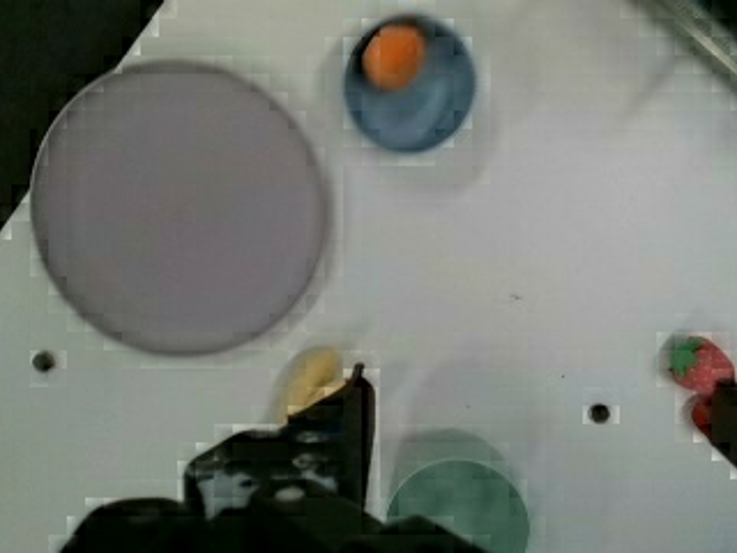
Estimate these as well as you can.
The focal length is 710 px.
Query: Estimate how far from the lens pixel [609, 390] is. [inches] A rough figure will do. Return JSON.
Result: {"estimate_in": 24}
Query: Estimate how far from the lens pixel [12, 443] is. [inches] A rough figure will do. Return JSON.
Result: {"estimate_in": 24}
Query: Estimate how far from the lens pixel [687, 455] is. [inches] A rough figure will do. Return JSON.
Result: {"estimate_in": 24}
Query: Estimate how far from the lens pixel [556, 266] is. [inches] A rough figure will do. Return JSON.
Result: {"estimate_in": 24}
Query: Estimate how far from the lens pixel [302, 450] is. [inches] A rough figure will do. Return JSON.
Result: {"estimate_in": 5}
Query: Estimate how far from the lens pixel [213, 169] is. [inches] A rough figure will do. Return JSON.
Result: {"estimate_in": 23}
